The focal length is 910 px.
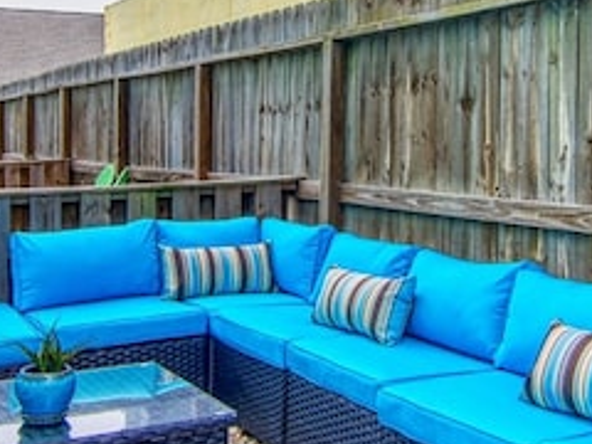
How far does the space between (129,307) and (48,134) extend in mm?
6202

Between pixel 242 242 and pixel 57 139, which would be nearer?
pixel 242 242

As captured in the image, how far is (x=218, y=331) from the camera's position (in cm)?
423

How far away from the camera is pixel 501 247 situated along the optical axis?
13.2 feet

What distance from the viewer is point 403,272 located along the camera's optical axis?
3.85 m

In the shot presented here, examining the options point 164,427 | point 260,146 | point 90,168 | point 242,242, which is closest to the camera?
point 164,427

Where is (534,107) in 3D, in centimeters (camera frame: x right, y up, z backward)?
(100, 48, -376)

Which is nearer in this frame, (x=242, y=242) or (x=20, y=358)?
(x=20, y=358)

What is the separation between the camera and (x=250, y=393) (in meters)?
4.02

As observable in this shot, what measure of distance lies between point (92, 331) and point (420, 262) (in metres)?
1.45

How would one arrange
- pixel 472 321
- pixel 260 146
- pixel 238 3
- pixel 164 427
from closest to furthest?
pixel 164 427, pixel 472 321, pixel 260 146, pixel 238 3

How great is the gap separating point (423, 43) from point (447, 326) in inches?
61.8

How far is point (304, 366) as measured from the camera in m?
3.57

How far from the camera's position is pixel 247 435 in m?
4.13

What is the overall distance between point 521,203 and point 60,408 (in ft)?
6.64

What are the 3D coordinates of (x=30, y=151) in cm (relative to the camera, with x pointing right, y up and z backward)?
(-304, 82, -1061)

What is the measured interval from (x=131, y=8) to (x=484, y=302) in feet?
47.6

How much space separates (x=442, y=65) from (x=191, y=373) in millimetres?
1873

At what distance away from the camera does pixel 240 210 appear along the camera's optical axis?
218 inches

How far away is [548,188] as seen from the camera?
370cm

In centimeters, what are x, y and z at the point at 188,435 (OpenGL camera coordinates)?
(-33, -66, -293)

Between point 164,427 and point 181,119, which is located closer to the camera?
point 164,427

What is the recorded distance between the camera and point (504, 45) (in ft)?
12.8
